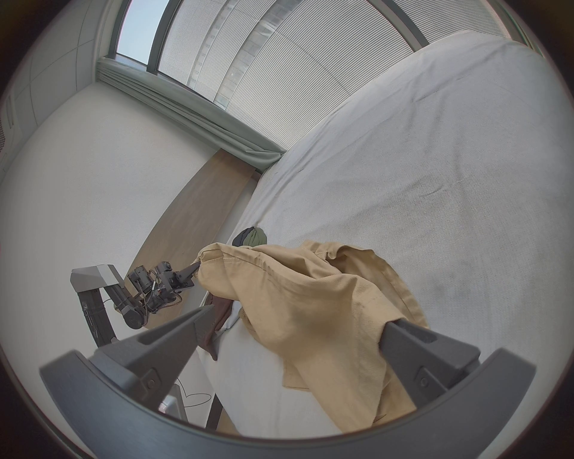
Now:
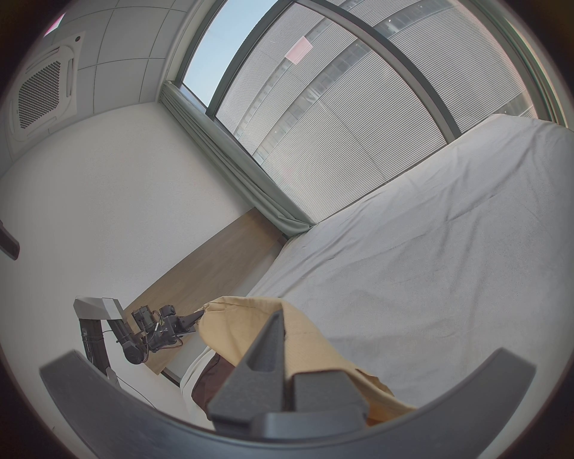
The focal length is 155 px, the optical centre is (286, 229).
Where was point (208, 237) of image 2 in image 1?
[179, 190]
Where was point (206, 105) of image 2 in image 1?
[145, 62]
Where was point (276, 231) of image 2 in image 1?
[248, 167]
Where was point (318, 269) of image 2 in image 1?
[290, 183]
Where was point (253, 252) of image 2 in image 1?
[228, 193]
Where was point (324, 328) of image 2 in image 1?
[299, 227]
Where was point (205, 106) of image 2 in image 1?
[144, 64]
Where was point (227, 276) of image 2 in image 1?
[208, 222]
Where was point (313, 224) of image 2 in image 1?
[284, 152]
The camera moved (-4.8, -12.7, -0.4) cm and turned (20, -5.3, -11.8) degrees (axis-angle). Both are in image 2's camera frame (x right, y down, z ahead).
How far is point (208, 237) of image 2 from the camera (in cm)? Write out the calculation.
In image 1: (179, 190)
Lens distortion: too large to triangulate
Depth ≈ 113.5 cm
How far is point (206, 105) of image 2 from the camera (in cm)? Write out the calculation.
In image 1: (145, 62)
Lens distortion: too large to triangulate
Depth ≈ 135.9 cm
